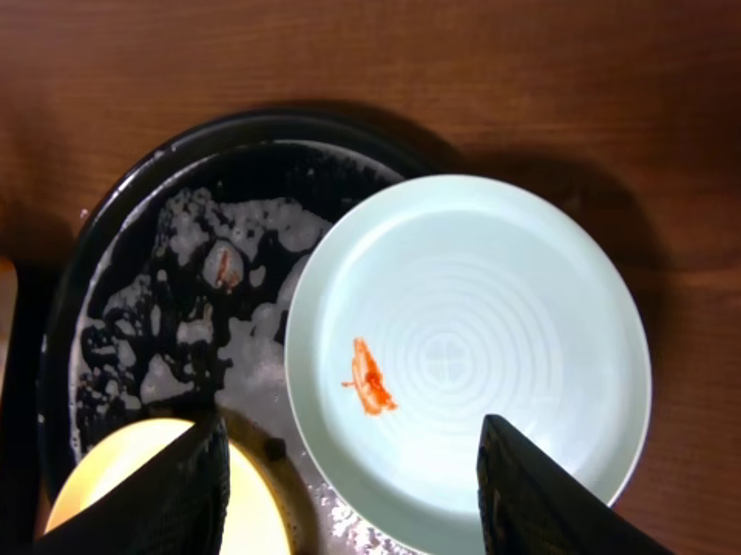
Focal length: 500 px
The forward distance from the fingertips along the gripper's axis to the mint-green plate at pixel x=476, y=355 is 145 millimetres.
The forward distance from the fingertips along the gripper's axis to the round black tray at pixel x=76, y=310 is 264 millimetres.
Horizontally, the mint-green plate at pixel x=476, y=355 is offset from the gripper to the right.
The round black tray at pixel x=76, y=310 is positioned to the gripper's left.
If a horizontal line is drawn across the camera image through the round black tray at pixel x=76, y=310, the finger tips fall below it.
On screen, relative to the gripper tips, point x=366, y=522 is lower.
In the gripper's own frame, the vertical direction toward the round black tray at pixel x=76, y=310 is down.
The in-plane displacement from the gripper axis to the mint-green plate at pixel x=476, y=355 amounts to 65 millimetres right and 73 millimetres down.
